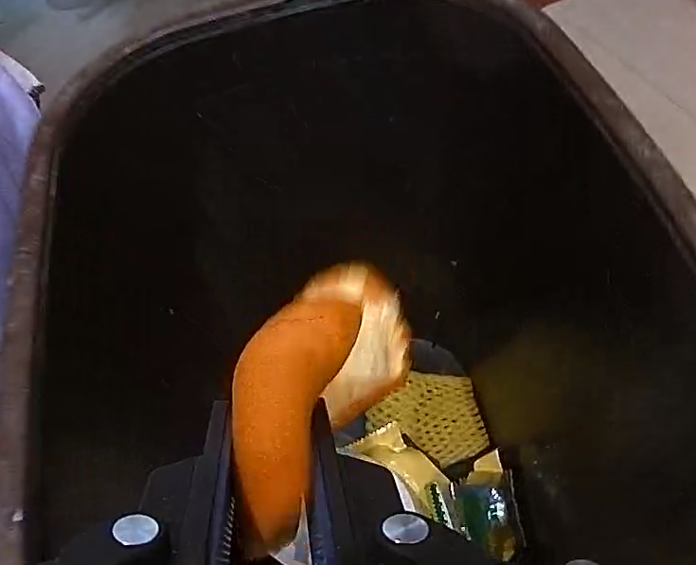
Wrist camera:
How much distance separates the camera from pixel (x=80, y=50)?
1068 millimeters
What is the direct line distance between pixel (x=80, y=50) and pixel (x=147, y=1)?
185 millimeters
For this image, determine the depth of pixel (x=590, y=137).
182 millimeters
